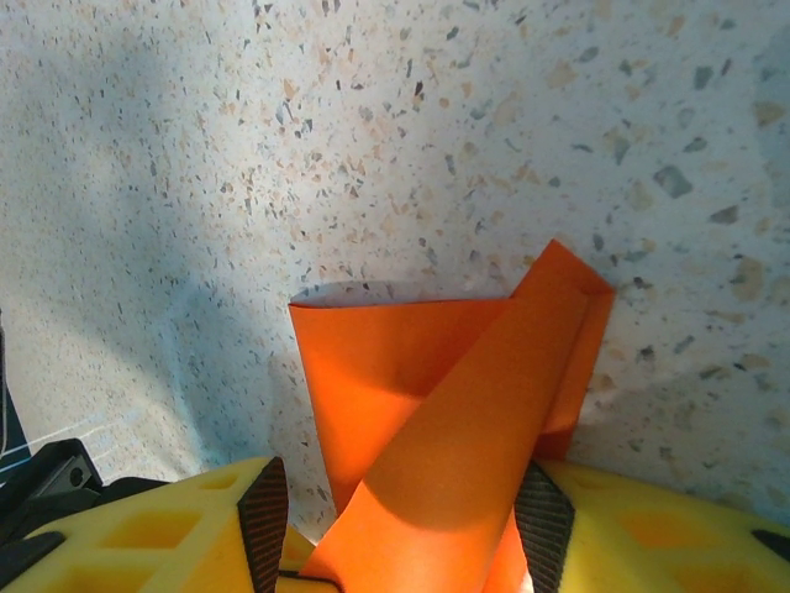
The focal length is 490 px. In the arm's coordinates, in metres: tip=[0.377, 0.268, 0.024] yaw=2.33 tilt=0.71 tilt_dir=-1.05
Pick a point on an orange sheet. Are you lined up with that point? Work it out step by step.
Orange sheet: pixel (437, 398)
Going straight down, the gripper lands at: (403, 481)
Gap right in the picture: about 0.006 m
Gap up in the picture: about 0.019 m
Picture right, in the arm's axes = (cos(yaw), sin(yaw)) = (cos(2.33), sin(2.33)) = (-0.688, 0.725)
Picture up, in the arm's axes = (-sin(yaw), cos(yaw)) = (-0.725, -0.688)
Move = gap right * picture right + gap up * picture up = 0.006 * (-0.688, 0.725) + 0.019 * (-0.725, -0.688) = (-0.018, -0.009) m
Target = tip + move = (0.377, 0.268) + (-0.018, -0.009) = (0.359, 0.259) m
Length of the move = sqrt((-0.018)^2 + (-0.009)^2) = 0.02012 m
Lined up (within 0.02 m)? 0.02012 >= 0.02, so no
